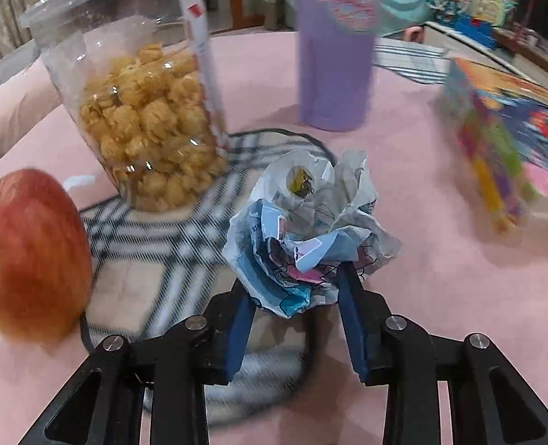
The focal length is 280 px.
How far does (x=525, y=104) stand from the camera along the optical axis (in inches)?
5.91

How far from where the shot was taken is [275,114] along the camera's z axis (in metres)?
0.22

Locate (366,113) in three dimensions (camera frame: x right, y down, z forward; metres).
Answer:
(0.072, -0.084, 0.201)

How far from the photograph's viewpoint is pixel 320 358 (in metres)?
0.11

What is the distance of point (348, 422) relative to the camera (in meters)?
0.09

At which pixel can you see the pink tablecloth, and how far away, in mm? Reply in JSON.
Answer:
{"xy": [469, 286], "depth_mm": 122}

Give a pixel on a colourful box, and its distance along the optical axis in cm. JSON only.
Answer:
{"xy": [526, 138], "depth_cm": 12.6}

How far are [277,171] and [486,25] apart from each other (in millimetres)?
1600

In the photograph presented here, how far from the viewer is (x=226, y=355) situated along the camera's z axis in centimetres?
7.3

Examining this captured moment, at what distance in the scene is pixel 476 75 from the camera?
0.17 metres

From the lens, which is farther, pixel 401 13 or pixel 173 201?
pixel 401 13

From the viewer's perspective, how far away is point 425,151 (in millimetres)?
186

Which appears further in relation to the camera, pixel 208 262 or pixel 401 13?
pixel 401 13

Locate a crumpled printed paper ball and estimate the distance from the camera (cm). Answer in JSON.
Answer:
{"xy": [305, 231], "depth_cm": 10.6}

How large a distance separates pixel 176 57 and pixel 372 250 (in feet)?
0.41

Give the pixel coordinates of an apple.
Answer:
[25, 254]

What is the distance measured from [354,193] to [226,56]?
11.53 inches

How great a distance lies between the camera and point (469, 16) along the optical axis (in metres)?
0.94

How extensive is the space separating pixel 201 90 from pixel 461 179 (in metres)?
0.18

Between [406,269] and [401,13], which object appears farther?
[401,13]

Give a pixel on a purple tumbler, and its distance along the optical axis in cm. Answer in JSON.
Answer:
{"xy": [337, 19], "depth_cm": 13.7}

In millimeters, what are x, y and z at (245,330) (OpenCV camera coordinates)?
(-10, 37, 93)
